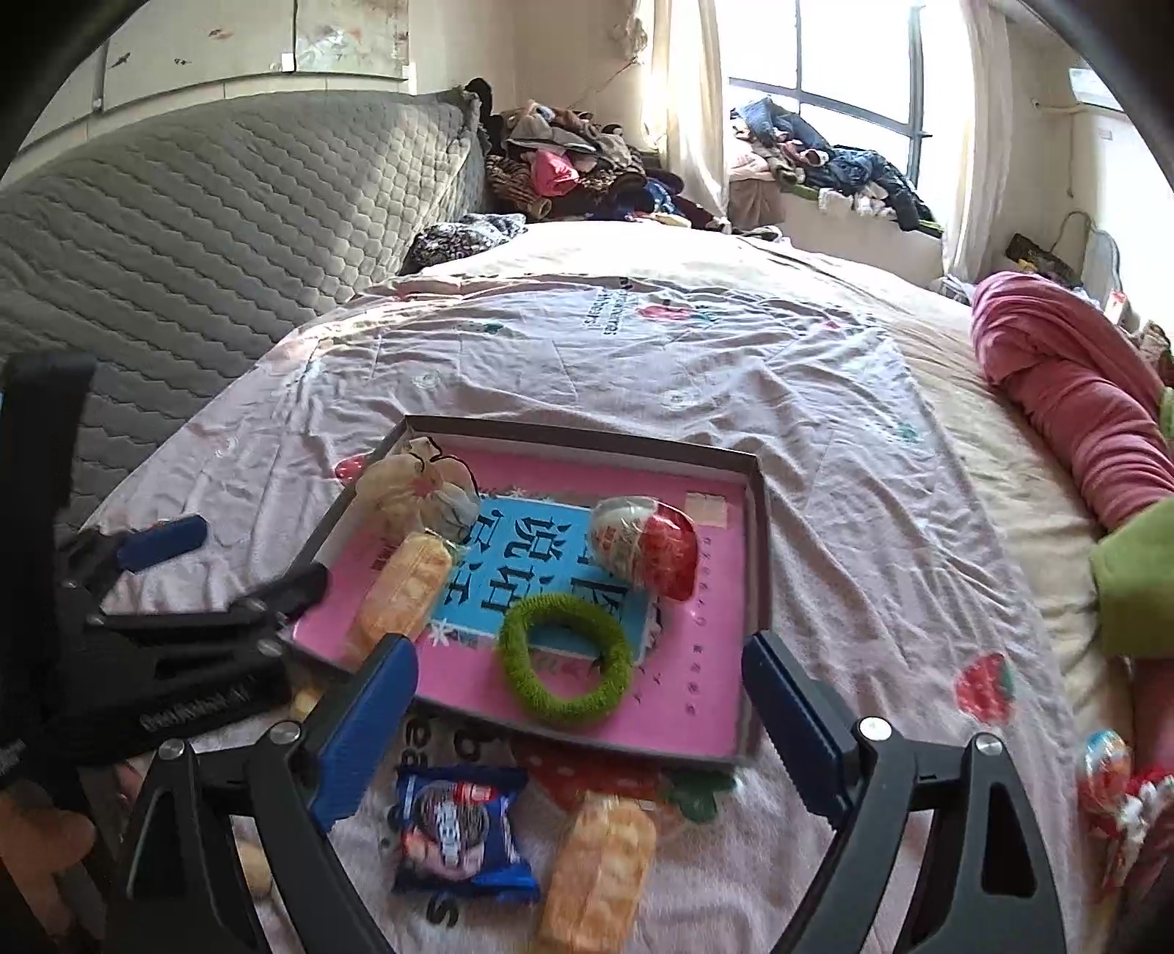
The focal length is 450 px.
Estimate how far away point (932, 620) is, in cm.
23.6
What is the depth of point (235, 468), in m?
0.37
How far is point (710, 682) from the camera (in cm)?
22.7
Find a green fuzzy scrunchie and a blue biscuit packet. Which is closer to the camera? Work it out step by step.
Green fuzzy scrunchie: at (569, 610), depth ≈ 24.5 cm
Blue biscuit packet: at (450, 816), depth ≈ 16.4 cm
Depths: 16.4 < 24.5
Closer to the camera: blue biscuit packet
